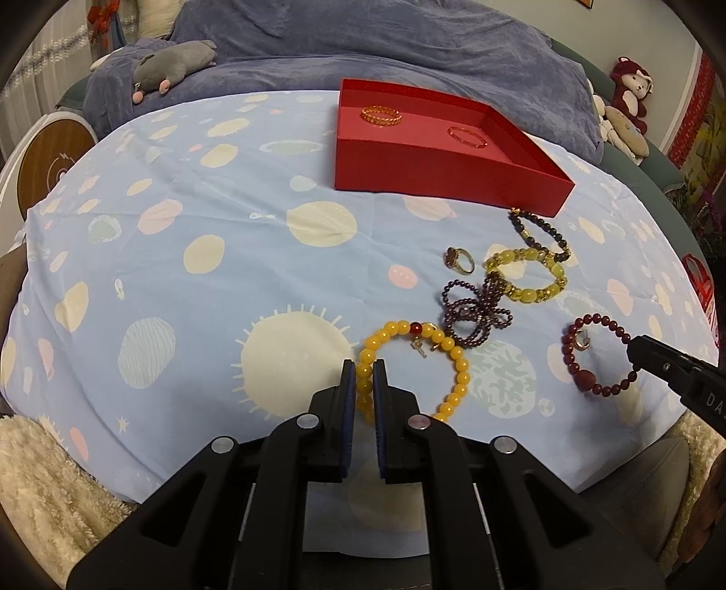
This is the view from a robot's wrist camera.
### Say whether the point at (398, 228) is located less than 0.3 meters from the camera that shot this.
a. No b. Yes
b.

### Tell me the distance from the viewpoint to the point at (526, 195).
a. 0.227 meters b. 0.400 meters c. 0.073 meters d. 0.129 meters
a.

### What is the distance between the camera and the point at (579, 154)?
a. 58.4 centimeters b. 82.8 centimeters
b.

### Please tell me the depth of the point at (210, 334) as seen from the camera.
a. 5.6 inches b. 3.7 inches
a.

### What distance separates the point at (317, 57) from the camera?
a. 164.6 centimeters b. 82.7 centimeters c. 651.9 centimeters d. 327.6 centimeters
b.

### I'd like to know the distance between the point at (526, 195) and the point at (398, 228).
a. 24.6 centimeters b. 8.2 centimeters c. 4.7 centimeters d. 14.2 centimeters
d.

